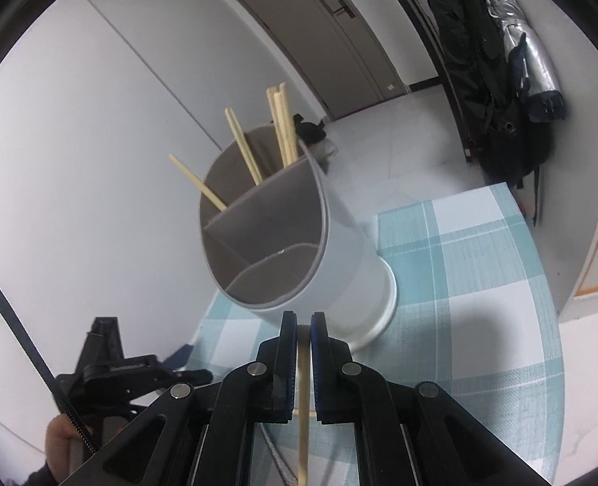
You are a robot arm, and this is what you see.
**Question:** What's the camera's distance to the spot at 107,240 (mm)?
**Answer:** approx. 769 mm

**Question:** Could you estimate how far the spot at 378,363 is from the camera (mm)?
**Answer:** approx. 182 mm

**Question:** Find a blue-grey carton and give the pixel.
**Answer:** not in the image

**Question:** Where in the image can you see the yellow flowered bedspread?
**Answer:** not visible

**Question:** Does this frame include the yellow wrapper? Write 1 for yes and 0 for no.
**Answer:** 0

